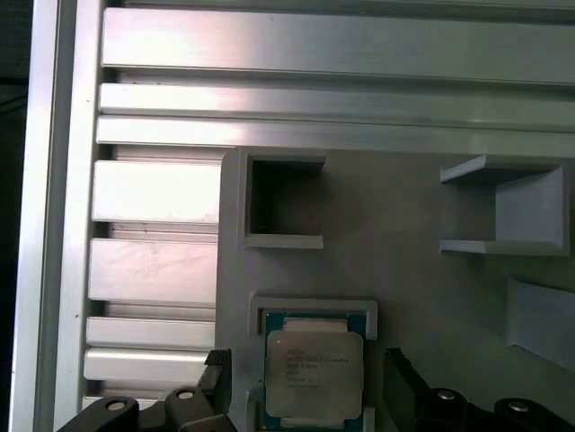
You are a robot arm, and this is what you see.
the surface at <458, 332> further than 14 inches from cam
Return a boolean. False
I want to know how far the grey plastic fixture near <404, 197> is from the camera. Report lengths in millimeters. ~174 millimeters
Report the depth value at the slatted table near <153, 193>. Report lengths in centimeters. ~18.1 centimeters
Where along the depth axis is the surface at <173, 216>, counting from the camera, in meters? ~0.181 meters
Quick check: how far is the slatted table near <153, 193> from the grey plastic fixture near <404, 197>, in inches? ~5.0 inches
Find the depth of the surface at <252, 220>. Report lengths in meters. ~0.139 meters
